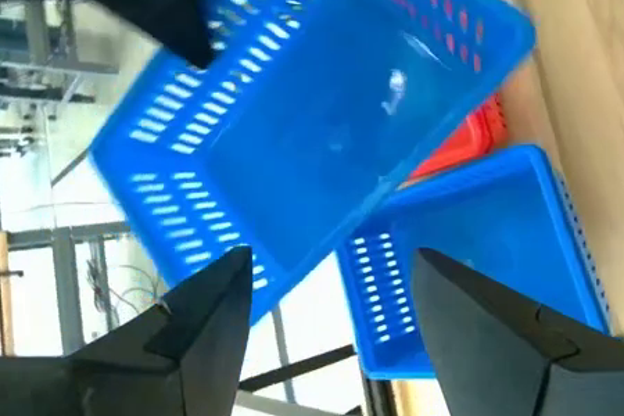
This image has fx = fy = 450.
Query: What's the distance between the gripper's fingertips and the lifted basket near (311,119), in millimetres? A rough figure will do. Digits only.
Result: 119
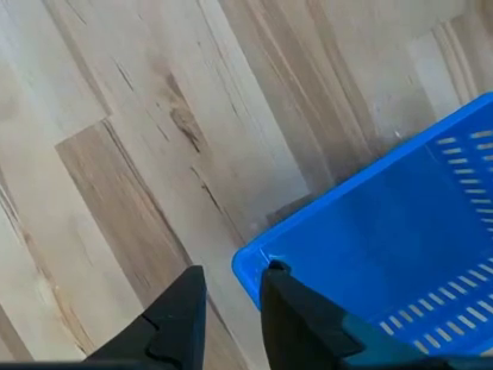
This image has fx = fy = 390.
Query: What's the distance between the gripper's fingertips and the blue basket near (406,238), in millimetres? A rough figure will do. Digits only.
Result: 185
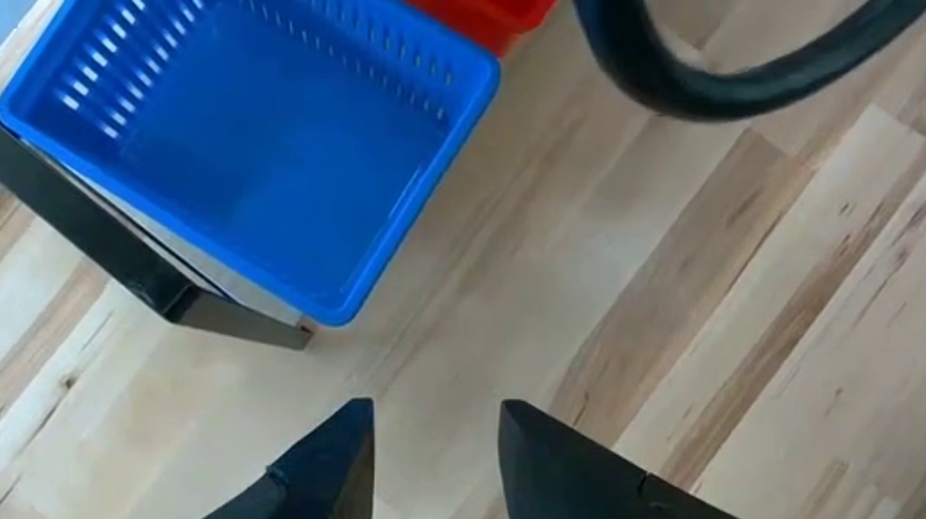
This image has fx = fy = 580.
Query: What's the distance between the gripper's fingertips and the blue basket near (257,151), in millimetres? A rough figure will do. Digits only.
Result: 203
